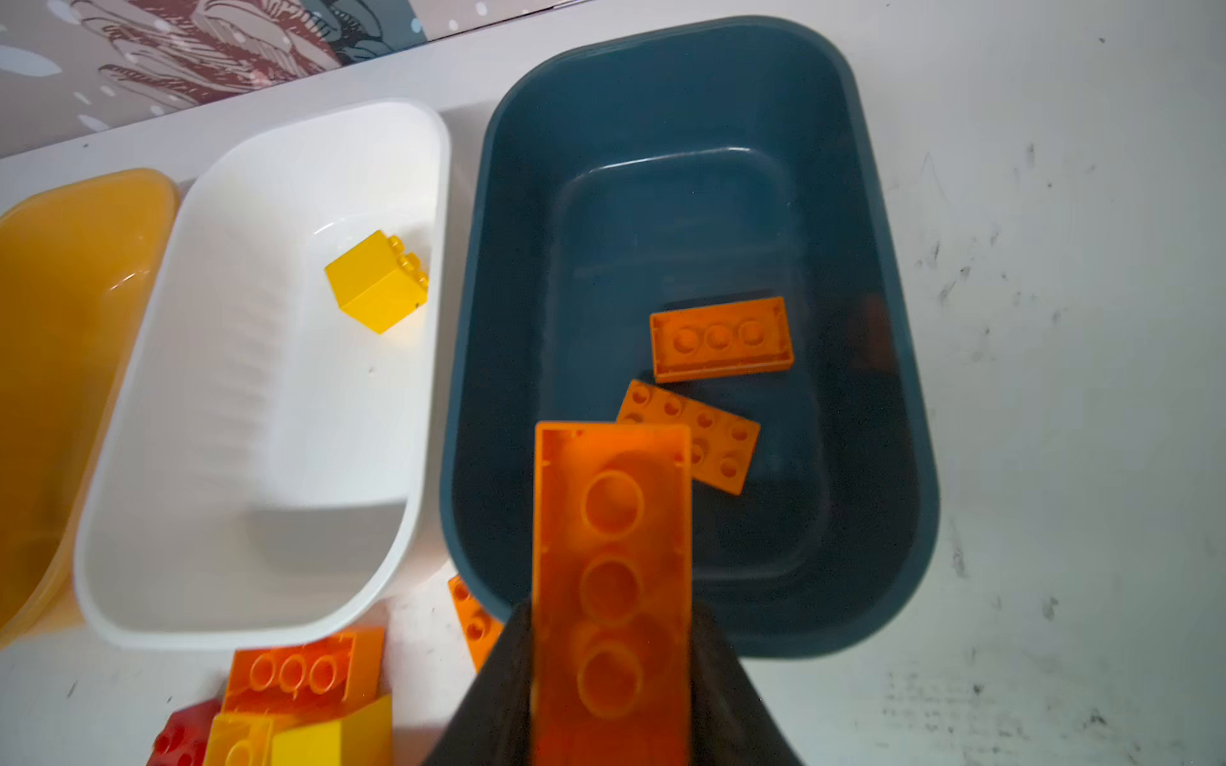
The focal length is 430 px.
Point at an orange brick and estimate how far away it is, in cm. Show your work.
Location: (730, 339)
Opposite edges: (652, 349), (788, 333)
Apparent span = √((788 − 652)² + (349 − 333)²) = 137 px
Real span ≈ 6.4 cm
Distance = focal length × real span / apparent span = 430 × 6.4 / 137 = 20.1 cm
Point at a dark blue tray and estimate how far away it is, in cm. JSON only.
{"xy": [679, 182], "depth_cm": 25.0}
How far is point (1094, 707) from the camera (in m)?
0.155
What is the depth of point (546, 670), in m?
0.077
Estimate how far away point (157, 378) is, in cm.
21.1
